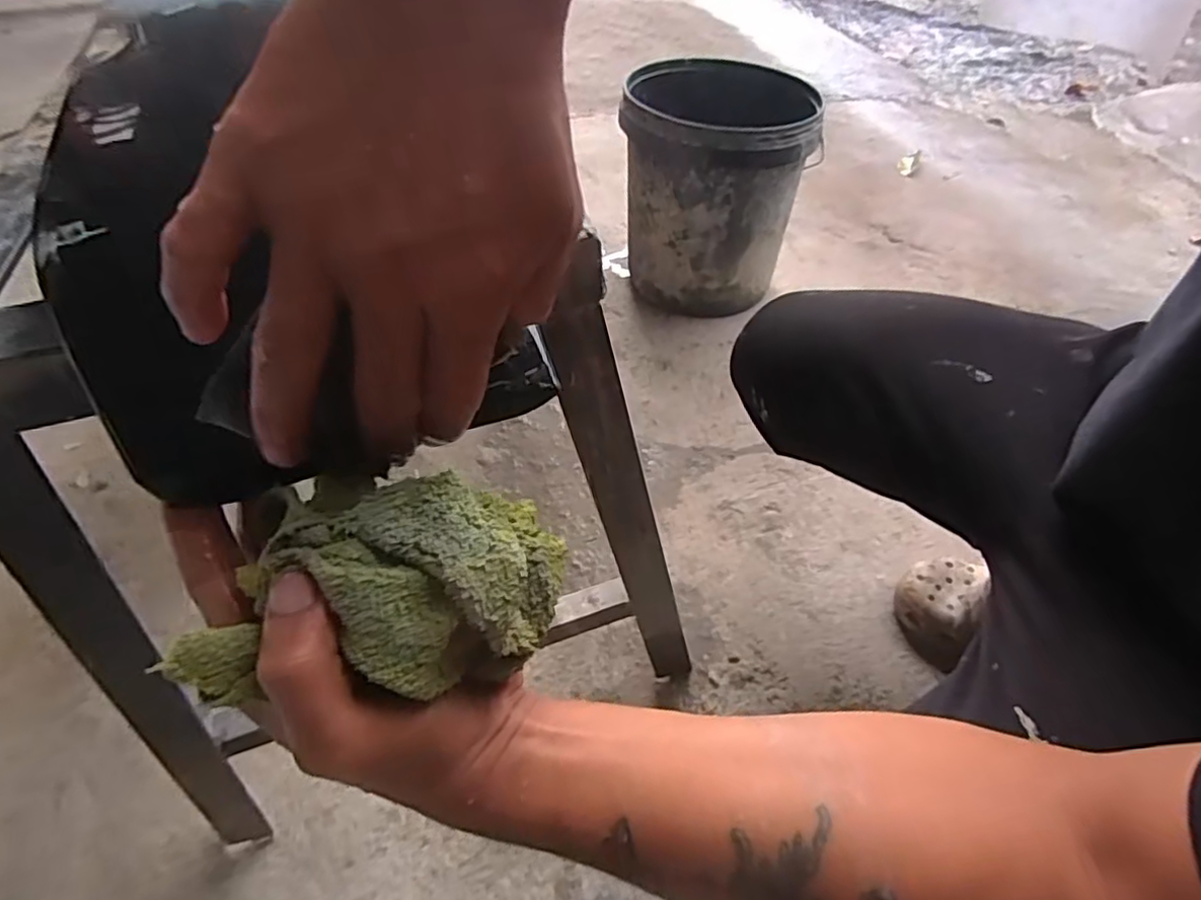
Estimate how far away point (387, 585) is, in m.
0.192
